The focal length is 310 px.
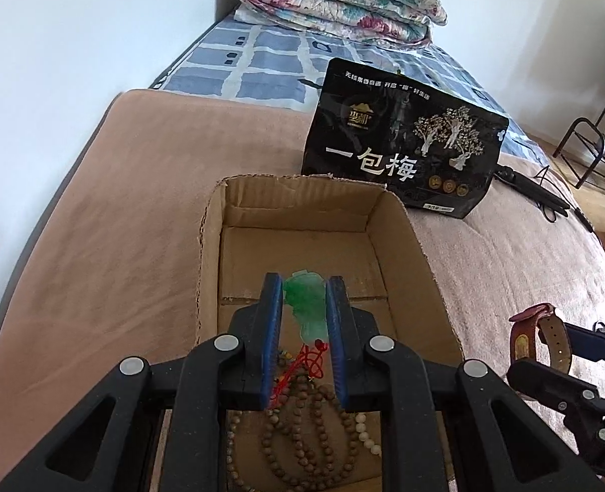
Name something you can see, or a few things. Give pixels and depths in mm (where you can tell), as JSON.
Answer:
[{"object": "open cardboard box", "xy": [301, 190], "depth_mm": 279}, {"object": "green jade pendant", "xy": [308, 308], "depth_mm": 119}, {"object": "watch", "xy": [537, 336]}, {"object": "cream bead bracelet", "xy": [368, 442]}, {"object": "black printed pouch", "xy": [406, 140], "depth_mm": 315}]

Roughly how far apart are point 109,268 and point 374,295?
244 mm

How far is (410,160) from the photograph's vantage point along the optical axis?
0.329m

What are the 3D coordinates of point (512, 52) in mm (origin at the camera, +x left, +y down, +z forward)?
(-1226, -1052, 1203)

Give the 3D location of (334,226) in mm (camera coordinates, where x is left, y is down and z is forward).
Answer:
(-32, -20, 313)

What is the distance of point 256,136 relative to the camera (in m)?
0.392

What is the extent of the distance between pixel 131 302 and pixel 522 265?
465mm

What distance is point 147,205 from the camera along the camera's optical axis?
0.290m

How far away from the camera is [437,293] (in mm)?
224

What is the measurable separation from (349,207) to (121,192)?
9.62 inches

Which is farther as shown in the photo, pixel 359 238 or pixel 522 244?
pixel 522 244

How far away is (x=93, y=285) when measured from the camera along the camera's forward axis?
0.227 metres

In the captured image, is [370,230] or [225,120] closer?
[370,230]

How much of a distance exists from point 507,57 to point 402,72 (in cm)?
114.7

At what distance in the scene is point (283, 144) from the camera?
394mm

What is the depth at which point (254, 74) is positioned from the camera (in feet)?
1.804

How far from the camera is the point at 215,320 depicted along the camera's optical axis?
0.750ft
